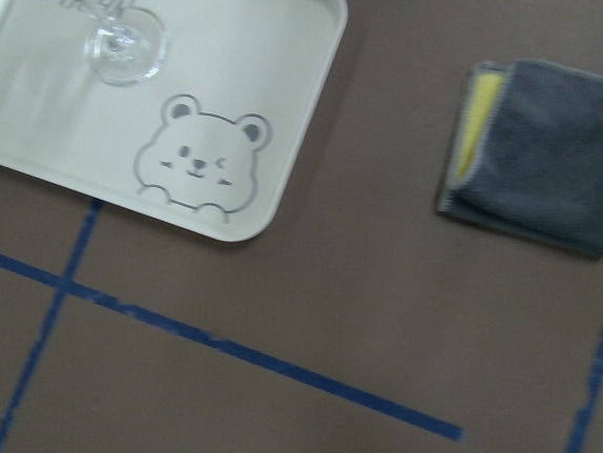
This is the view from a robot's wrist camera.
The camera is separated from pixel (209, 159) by 383 millimetres.
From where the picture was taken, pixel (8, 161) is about 396 millimetres away.
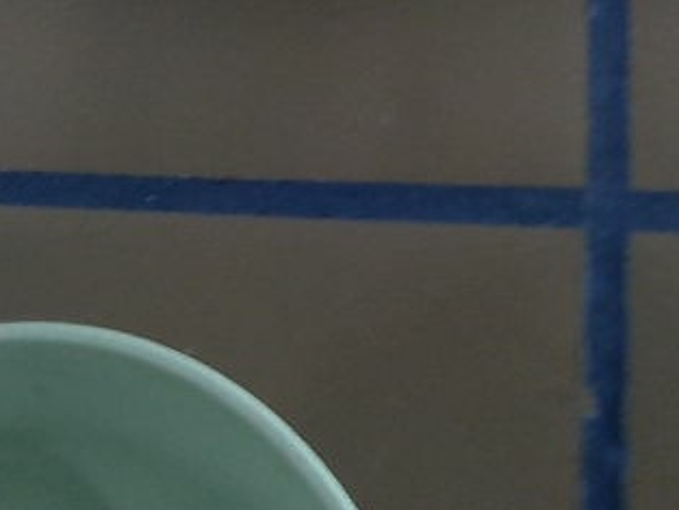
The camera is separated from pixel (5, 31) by 283 millimetres.
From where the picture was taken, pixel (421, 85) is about 246 millimetres away.
